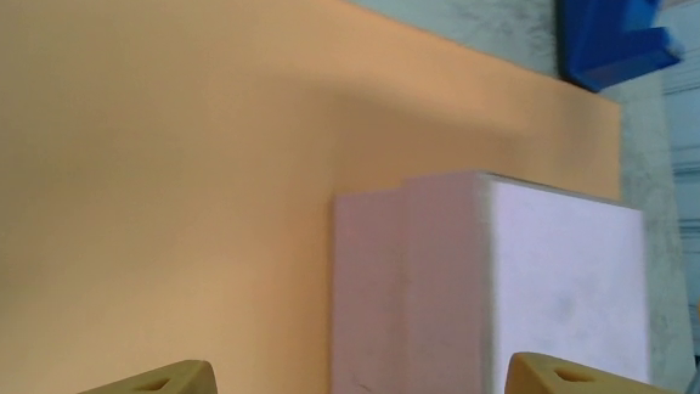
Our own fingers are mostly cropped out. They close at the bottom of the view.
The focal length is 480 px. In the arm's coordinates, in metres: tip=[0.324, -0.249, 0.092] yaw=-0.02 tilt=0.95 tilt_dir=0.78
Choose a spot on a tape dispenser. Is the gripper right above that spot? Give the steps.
Tape dispenser: at (608, 0)
Where the gripper would land: (194, 342)
Gap right in the picture: about 0.259 m
Gap up in the picture: about 0.209 m
Picture right, in the arm's axes = (cos(yaw), sin(yaw)) = (cos(-0.02), sin(-0.02)) = (1.000, -0.020)
Picture up, in the arm's axes = (-sin(yaw), cos(yaw)) = (0.020, 1.000)
Move = gap right * picture right + gap up * picture up = 0.259 * (1.000, -0.020) + 0.209 * (0.020, 1.000) = (0.263, 0.204) m
New position = tip + move = (0.324, -0.249) + (0.263, 0.204) = (0.587, -0.045) m
Length of the move = sqrt(0.263^2 + 0.204^2) = 0.333 m
Lined up (within 0.02 m)? 0.333 >= 0.02, so no
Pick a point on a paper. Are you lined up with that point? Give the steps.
Paper: at (153, 158)
Where the gripper would land: (194, 342)
Gap right in the picture: about -0.017 m
Gap up in the picture: about 0.055 m
Picture right, in the arm's axes = (cos(yaw), sin(yaw)) = (cos(-0.02), sin(-0.02)) = (1.000, -0.020)
Picture up, in the arm's axes = (-sin(yaw), cos(yaw)) = (0.020, 1.000)
Move = gap right * picture right + gap up * picture up = -0.017 * (1.000, -0.020) + 0.055 * (0.020, 1.000) = (-0.016, 0.055) m
New position = tip + move = (0.324, -0.249) + (-0.016, 0.055) = (0.308, -0.194) m
Length of the move = sqrt((-0.016)^2 + 0.055^2) = 0.057 m
Lined up (within 0.02 m)? 0.057 >= 0.02, so no
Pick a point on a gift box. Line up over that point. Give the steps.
Gift box: at (504, 304)
Where the gripper would land: (194, 342)
Gap right in the picture: about 0.061 m
Gap up in the picture: about 0.013 m
Picture right, in the arm's axes = (cos(yaw), sin(yaw)) = (cos(-0.02), sin(-0.02)) = (1.000, -0.020)
Picture up, in the arm's axes = (-sin(yaw), cos(yaw)) = (0.020, 1.000)
Move = gap right * picture right + gap up * picture up = 0.061 * (1.000, -0.020) + 0.013 * (0.020, 1.000) = (0.061, 0.012) m
New position = tip + move = (0.324, -0.249) + (0.061, 0.012) = (0.385, -0.237) m
Length of the move = sqrt(0.061^2 + 0.012^2) = 0.062 m
Lined up before the move (within 0.02 m)? 0.062 >= 0.02, so no
